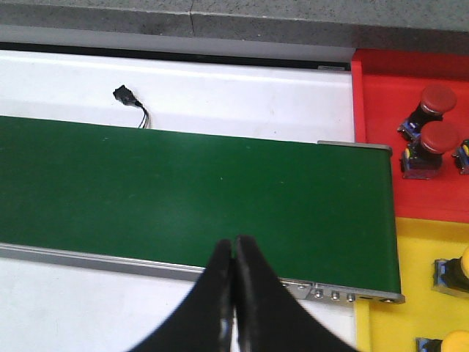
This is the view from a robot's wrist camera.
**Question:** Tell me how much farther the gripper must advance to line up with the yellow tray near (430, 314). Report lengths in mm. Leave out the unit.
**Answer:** 184

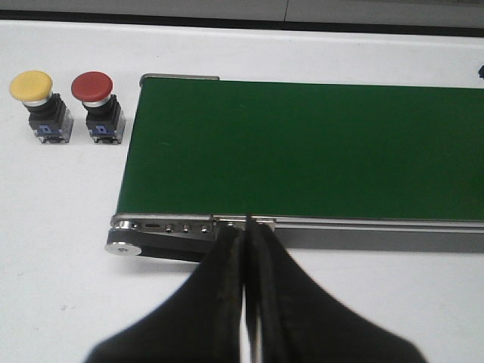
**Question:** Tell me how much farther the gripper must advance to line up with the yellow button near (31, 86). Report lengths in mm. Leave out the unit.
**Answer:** 265

